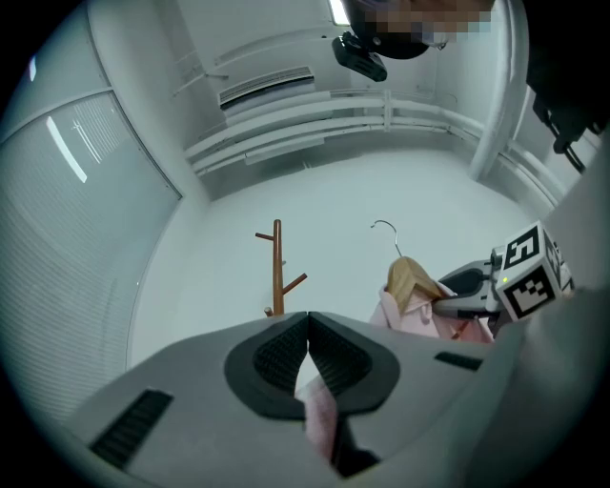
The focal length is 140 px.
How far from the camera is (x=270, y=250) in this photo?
29.26 inches

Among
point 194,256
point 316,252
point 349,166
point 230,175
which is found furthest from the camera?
point 230,175

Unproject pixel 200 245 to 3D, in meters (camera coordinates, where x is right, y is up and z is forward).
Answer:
(-0.738, -0.015, 0.878)

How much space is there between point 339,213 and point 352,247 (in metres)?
0.225

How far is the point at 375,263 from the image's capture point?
59.4cm

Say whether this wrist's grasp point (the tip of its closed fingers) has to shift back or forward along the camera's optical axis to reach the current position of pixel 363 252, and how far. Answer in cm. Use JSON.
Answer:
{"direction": "forward", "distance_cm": 52.7}

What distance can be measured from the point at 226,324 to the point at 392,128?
182.1 cm

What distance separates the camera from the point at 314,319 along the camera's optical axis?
9.6 centimetres

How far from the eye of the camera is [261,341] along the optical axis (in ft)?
0.208

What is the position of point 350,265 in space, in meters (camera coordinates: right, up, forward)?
(0.195, -0.098, 0.615)

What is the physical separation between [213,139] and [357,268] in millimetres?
1350

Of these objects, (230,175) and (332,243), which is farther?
(230,175)

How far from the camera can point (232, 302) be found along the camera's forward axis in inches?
24.11

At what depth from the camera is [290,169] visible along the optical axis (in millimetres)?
1191

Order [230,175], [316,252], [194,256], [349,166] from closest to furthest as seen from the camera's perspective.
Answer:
[316,252] → [194,256] → [349,166] → [230,175]

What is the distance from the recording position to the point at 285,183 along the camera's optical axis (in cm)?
106.5

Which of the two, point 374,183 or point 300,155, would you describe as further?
point 300,155

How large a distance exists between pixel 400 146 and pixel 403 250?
1.272m

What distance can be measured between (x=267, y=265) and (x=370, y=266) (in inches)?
19.00

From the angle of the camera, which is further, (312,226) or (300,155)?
(300,155)

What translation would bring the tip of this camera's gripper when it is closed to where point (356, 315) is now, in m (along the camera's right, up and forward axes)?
(0.186, -0.220, 0.389)

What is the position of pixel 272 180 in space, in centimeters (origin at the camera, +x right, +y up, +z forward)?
(-28.4, 52.8, 113.4)

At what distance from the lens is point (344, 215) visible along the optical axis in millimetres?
774

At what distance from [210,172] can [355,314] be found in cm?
148.6

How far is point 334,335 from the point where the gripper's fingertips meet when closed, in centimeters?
3.4

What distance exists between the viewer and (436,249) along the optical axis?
548 millimetres

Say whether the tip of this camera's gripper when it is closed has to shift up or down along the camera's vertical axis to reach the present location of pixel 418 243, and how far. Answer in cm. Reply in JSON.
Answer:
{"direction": "up", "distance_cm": 5.2}
